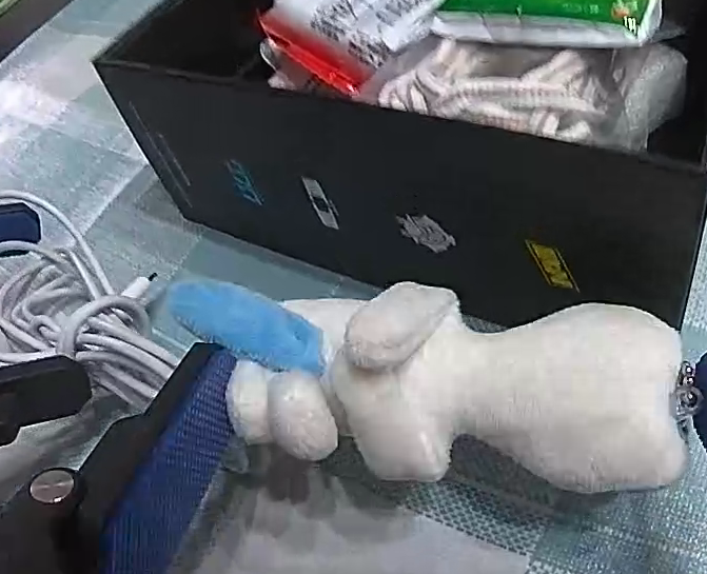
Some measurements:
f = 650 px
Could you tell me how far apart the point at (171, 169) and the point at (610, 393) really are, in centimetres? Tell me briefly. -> 15.7 cm
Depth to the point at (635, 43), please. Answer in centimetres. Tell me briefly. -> The camera is 13.1 cm from the point at (635, 43).
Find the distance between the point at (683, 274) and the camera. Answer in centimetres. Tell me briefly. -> The point at (683, 274) sits about 11.7 cm away.
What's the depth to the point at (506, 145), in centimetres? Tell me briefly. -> 11.6 cm from the camera.
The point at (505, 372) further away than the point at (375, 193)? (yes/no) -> No
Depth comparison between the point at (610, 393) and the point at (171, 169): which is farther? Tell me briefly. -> The more distant is the point at (171, 169).
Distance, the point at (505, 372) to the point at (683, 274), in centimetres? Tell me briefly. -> I get 4.4 cm.
